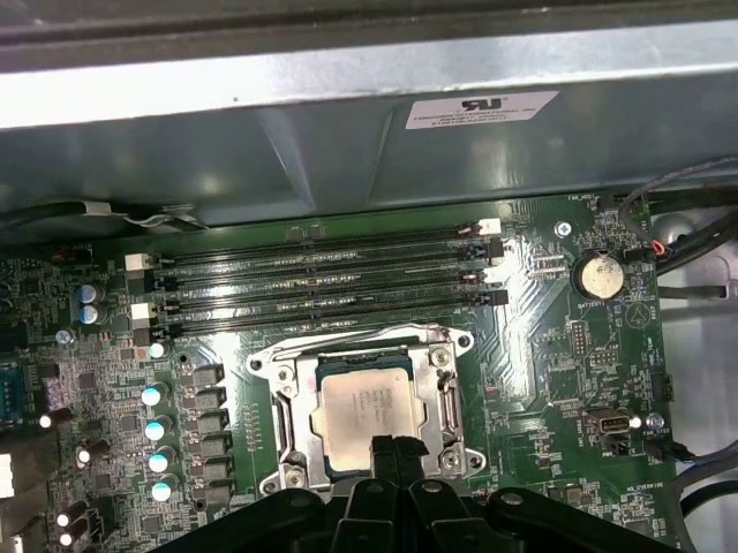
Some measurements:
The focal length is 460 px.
### Depth of the case wall at (290, 156) from the viewer in cm? No need to be exact. Return JSON.
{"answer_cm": 12}

### Work out how far the white sticker at (483, 110) is from the camera's viewpoint. Answer in cm. No need to be exact. Return JSON.
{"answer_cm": 10}

### Would the point at (271, 136) be farther from the viewpoint than the cpu at (367, 406)? Return JSON.
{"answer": false}

### Calculate the distance from the cpu at (367, 406) to the point at (614, 418). Answer in cm. No need to be exact. Return JSON.
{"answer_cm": 11}

### please estimate depth for the point at (22, 323)
Answer in cm. No need to be exact. Return JSON.
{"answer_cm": 20}

